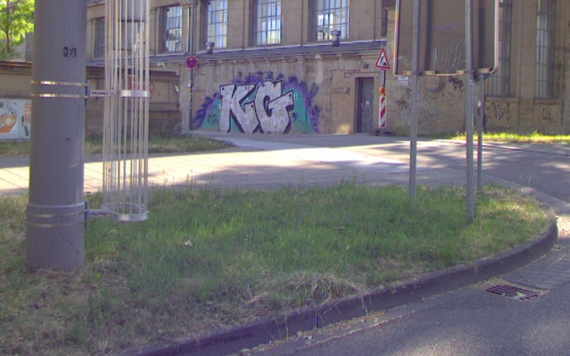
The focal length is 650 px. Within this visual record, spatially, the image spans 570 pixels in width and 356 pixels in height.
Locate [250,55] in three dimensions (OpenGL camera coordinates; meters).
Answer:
(-1.50, 5.11, -27.78)

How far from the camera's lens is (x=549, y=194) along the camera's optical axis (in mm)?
10586

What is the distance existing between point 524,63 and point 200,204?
77.6 ft

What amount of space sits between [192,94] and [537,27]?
1568 centimetres

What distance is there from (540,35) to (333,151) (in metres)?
19.1

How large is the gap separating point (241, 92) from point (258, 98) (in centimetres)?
110

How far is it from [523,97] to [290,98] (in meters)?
9.97

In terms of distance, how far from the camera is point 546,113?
29388 mm

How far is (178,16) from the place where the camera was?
39.5 meters

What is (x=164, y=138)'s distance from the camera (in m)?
14.4

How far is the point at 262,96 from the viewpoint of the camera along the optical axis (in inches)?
1090

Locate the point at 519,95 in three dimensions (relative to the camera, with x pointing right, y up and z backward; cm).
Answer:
(970, 335, -2760)

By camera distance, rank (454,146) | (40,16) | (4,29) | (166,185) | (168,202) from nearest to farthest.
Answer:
1. (40,16)
2. (168,202)
3. (166,185)
4. (454,146)
5. (4,29)

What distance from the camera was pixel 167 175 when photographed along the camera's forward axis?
9.73 metres

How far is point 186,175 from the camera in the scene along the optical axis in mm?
9848

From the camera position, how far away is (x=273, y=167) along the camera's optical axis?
440 inches

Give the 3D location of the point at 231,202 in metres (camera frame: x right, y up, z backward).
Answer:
(-0.65, -0.27, -7.87)

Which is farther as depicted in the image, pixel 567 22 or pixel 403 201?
pixel 567 22

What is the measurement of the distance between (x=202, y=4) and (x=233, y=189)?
101 feet

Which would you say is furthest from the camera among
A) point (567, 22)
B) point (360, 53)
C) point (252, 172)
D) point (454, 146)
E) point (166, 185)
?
point (567, 22)

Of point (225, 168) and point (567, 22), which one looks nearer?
point (225, 168)

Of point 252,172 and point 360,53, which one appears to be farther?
point 360,53

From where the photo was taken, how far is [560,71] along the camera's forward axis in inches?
1208
